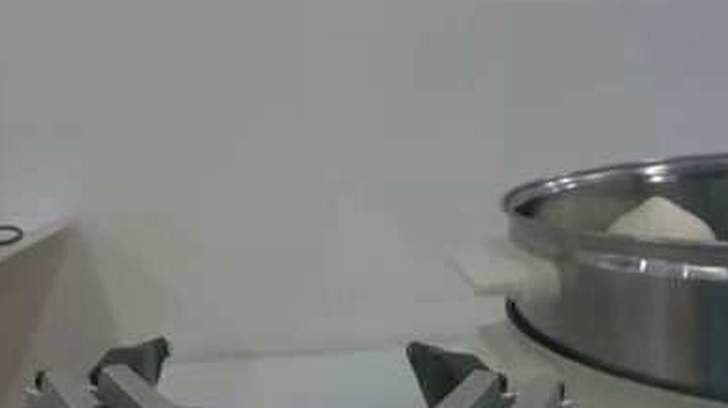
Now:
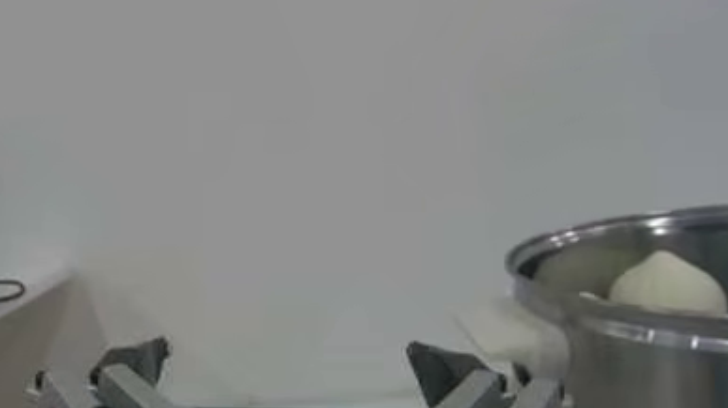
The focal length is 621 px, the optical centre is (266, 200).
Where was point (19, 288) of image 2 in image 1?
[17, 233]
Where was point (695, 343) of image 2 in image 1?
[685, 272]
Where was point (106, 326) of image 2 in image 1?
[103, 276]
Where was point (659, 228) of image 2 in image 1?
[656, 175]
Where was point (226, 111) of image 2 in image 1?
[224, 60]
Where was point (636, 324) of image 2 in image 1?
[629, 255]
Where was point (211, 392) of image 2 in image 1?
[207, 340]
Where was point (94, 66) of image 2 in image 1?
[91, 13]
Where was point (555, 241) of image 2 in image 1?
[551, 187]
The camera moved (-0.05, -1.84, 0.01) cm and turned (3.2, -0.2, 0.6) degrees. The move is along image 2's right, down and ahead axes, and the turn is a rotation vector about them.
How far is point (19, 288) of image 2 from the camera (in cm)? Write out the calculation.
Same point in image 1: (17, 233)
Lens distortion: small
Without the rotation = (17, 233) rotated by (-3.2, 0.2, -0.6) degrees = (19, 270)
Parallax in y = 270 - 288 = -18 px
Pixels from centre = 270 - 200 = 70 px
Depth = (focal length · move down - pixels from centre · move ahead) / parallax = (621 · (-1.84) - 70 · 0.01) / (-18) = (-1142.64 - 0.7) / (-18) = -1143.34 / (-18) = 63.5 cm
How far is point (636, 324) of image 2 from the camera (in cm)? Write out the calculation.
Same point in image 1: (629, 255)
Lens distortion: small
Without the rotation = (629, 255) rotated by (-3.2, 0.2, -0.6) degrees = (635, 286)
Parallax in y = 286 - 324 = -38 px
Pixels from centre = 286 - 200 = 86 px
Depth = (focal length · move down - pixels from centre · move ahead) / parallax = (621 · (-1.84) - 86 · 0.01) / (-38) = (-1142.64 - 0.86) / (-38) = -1143.5 / (-38) = 30.1 cm
